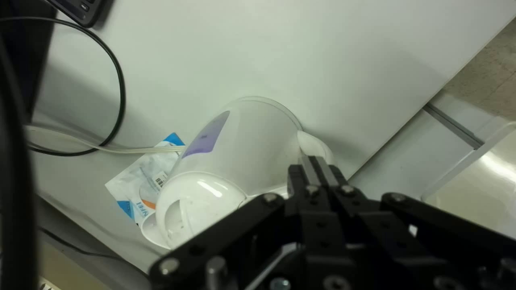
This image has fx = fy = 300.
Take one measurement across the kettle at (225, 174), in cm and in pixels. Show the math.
Actual size ≈ 25.7 cm
Endpoints: (145, 236), (297, 120)
Size in pixels = sqrt((297 - 145)^2 + (236 - 120)^2) = 191 px
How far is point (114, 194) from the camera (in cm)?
59.8
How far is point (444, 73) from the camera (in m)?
0.394
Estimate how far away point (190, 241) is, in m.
0.097
